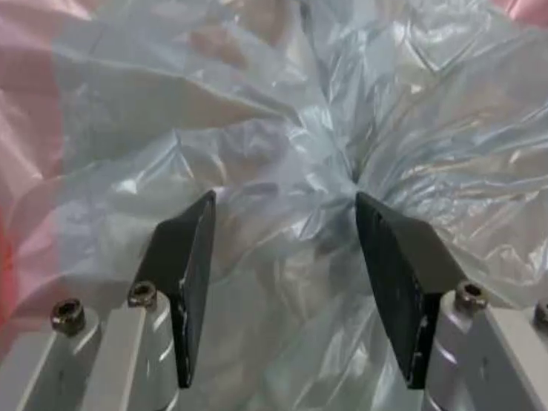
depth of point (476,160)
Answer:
Point (476,160) is at a depth of 6.0 in.
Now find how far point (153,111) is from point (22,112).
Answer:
Point (22,112) and point (153,111) sit about 2.0 in from each other.
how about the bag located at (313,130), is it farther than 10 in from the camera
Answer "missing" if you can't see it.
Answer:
Nope.
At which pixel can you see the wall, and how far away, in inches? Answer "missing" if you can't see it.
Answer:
missing
